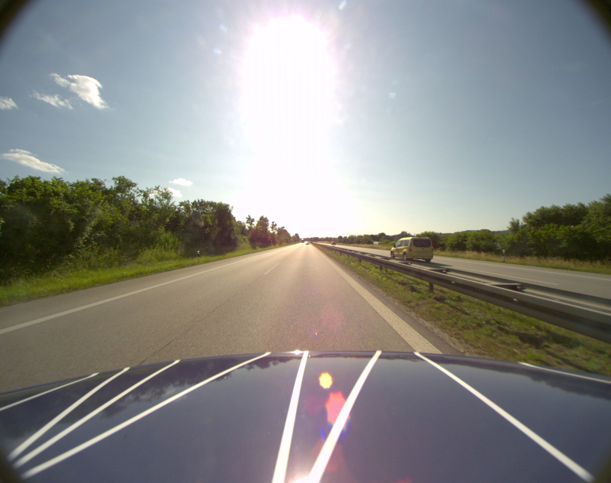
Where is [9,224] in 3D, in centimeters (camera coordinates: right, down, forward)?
(-1263, -82, 911)

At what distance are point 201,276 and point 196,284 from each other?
2.09 metres

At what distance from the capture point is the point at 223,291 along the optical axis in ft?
24.5

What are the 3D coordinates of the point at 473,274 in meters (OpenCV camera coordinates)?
(8.15, 1.50, 10.47)

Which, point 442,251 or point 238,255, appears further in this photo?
point 238,255

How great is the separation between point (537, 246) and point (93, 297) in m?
36.6

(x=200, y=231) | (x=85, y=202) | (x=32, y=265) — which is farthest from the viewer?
(x=200, y=231)

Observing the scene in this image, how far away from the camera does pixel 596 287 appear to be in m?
7.92

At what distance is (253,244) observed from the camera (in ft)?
160

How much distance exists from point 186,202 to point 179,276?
2149 centimetres

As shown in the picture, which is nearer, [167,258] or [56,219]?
[56,219]

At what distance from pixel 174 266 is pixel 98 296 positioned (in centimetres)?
757

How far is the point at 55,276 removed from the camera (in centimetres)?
1003

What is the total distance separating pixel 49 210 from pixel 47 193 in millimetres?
1831

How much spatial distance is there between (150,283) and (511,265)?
2224 centimetres

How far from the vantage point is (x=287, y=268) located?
13.0m

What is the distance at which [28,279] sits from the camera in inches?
362

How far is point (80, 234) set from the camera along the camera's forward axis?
38.5 ft

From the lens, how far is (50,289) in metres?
8.89

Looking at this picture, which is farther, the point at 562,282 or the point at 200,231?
the point at 200,231

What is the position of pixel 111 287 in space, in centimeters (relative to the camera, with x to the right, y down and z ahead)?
(-811, 181, 891)

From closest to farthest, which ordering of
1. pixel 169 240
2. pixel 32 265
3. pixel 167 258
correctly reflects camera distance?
pixel 32 265, pixel 167 258, pixel 169 240

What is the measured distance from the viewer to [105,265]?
503 inches
